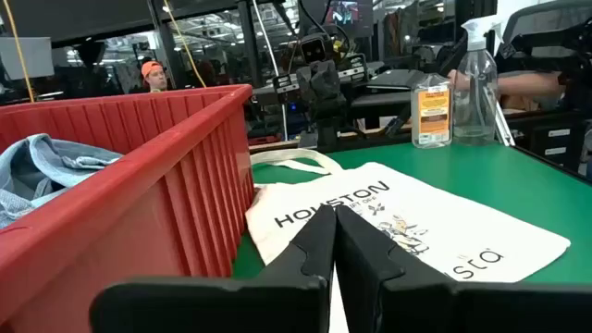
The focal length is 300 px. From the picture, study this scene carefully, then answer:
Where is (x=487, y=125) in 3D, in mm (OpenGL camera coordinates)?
(409, 95, -642)

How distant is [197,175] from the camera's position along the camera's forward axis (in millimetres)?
275

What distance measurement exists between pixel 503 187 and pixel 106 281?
0.532 metres

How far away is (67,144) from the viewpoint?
0.439 m

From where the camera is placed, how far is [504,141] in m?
0.628

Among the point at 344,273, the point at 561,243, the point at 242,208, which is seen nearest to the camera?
the point at 344,273

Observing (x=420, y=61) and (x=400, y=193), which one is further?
(x=420, y=61)

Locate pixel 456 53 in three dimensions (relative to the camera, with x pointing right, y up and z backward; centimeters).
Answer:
(34.0, 25.0, -63.9)

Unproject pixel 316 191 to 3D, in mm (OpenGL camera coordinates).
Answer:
(33, -39, -548)

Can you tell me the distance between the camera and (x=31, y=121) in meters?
0.548

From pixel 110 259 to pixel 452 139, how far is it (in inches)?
27.89

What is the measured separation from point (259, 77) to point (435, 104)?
0.785 m

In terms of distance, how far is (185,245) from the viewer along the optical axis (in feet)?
0.789

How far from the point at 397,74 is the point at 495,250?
3.441 feet

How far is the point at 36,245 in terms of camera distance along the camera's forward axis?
3.55 inches

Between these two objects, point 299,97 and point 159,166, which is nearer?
point 159,166

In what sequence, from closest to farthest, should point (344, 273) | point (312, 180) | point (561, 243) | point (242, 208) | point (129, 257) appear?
point (344, 273)
point (129, 257)
point (561, 243)
point (242, 208)
point (312, 180)

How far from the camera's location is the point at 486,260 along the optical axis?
330mm

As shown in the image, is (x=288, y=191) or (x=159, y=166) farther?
(x=288, y=191)

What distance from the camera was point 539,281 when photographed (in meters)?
0.294

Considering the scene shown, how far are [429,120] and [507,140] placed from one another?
163mm

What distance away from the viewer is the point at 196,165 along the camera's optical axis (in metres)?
0.272
